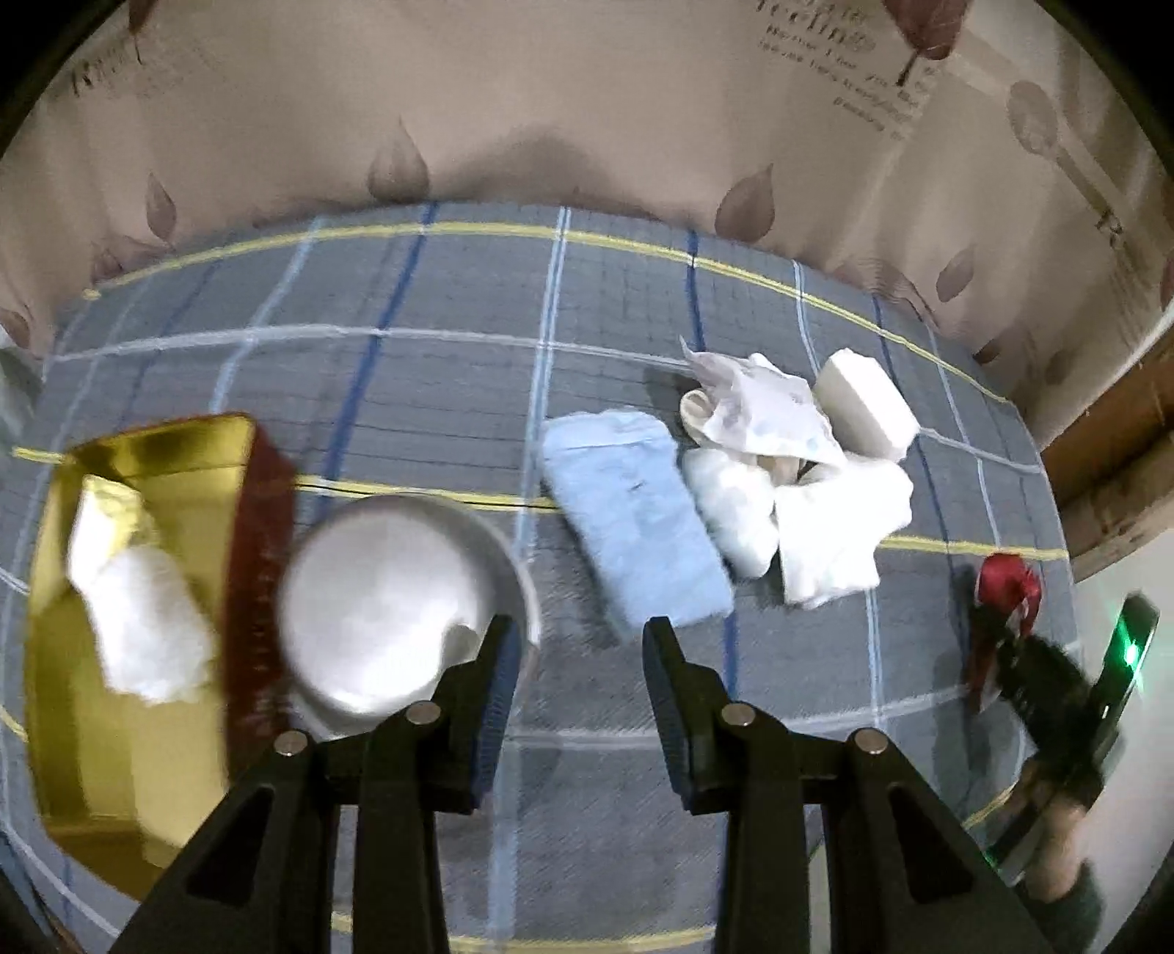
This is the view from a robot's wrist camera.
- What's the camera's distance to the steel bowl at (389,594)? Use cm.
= 15.2
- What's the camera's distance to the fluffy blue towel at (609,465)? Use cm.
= 19.7
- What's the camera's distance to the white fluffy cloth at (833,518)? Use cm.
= 20.0
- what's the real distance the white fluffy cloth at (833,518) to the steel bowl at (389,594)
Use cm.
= 20.4
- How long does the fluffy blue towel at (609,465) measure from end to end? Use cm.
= 9.9
